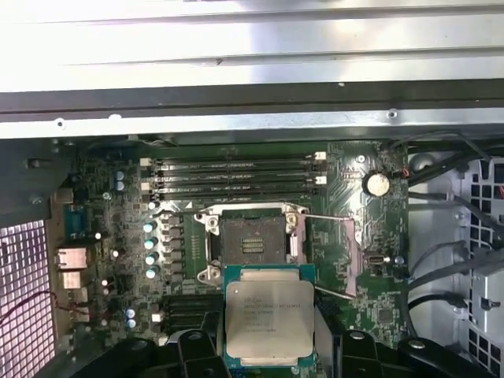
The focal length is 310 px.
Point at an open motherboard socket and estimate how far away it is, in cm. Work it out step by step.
Pixel: (250, 241)
Endpoints: (206, 246), (305, 239)
Size in pixels = sqrt((305 - 206)^2 + (246 - 239)^2) = 99 px
Physical size ≈ 8.9 cm
Depth = focal length * physical size / size in pixels = 310 * 8.9 / 99 = 27.9 cm
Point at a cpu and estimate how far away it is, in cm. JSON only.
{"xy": [269, 319], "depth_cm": 15.2}
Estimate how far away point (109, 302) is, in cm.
28.4
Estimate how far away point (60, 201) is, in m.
0.256
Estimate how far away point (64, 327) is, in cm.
26.0
